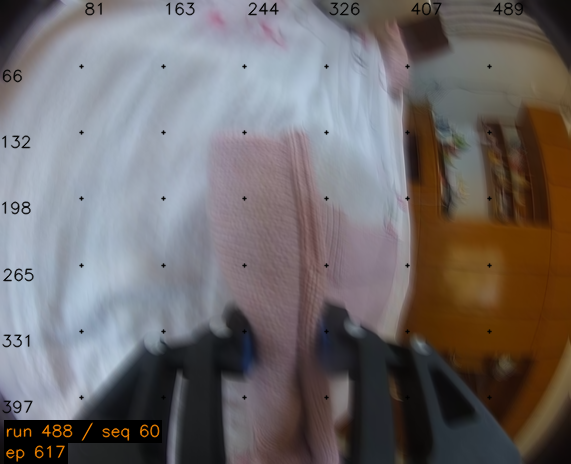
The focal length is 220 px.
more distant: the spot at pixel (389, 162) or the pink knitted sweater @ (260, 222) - the spot at pixel (389, 162)
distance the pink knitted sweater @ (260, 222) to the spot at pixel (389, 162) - 22 in
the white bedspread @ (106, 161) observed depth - 4 in
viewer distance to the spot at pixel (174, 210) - 5 in
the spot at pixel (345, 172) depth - 11 in
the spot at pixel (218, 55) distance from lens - 5 in
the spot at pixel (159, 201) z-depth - 5 in
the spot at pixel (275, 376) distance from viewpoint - 4 in
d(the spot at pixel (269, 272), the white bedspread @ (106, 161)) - 4 in
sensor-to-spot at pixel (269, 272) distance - 4 in
